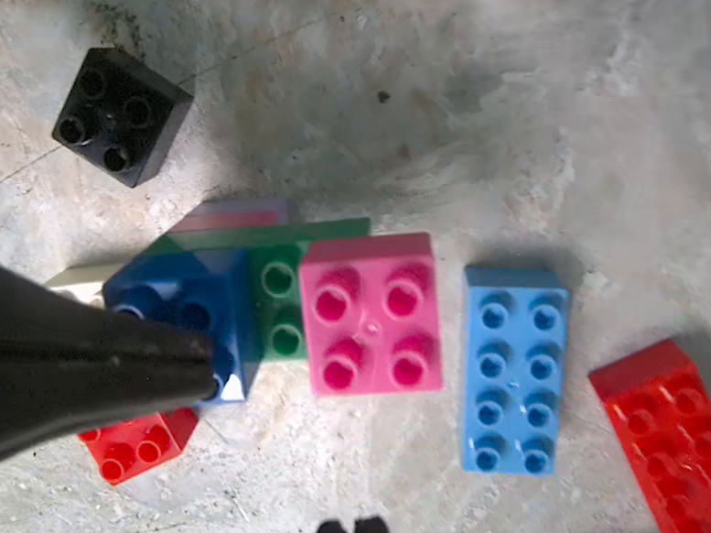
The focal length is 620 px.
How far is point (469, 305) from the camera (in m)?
0.201
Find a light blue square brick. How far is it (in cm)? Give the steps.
Location: (520, 303)
Edge pixels: (514, 472), (517, 269)
Apparent size = √((517 - 514)² + (472 - 269)²) = 203 px
Real size ≈ 6.6 cm
Depth = focal length × real size / apparent size = 620 × 6.6 / 203 = 20.2 cm
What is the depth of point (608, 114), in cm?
20.4
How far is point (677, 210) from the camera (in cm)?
20.9
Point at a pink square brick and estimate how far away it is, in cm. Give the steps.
Location: (367, 280)
Edge pixels: (303, 321), (437, 311)
Apparent size = √((437 - 303)² + (321 - 311)²) = 134 px
Real size ≈ 3.1 cm
Depth = focal length × real size / apparent size = 620 × 3.1 / 134 = 14.3 cm
